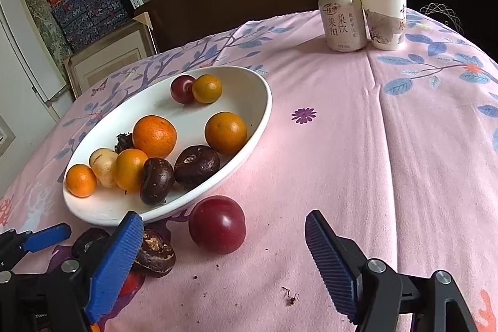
- Suppose we store range-from-camera for the drink can @ x=340, y=5 and the red tomato @ x=217, y=228. Which gets the minimum of the two ranges, the drink can @ x=340, y=5 or the red tomato @ x=217, y=228?
[A] the drink can [B] the red tomato
- B
- If the paper cup @ x=384, y=3 gets towed away from the middle of the image, which side goes last, left or right?
[A] left [B] right
- A
- Which direction should the paper cup @ x=384, y=3 be pushed, toward the camera or away from the camera, so it ends up the same distance from the lens as the red tomato @ x=217, y=228?
[A] toward the camera [B] away from the camera
- A
- If my eyes are on the red tomato @ x=217, y=228 and I'm where the camera is, should I glance left or right to spot the drink can @ x=340, y=5?
[A] right [B] left
- A
- If you ran np.fliplr on the photo, which side would the paper cup @ x=384, y=3 appear on, left or right?
[A] left [B] right
- A
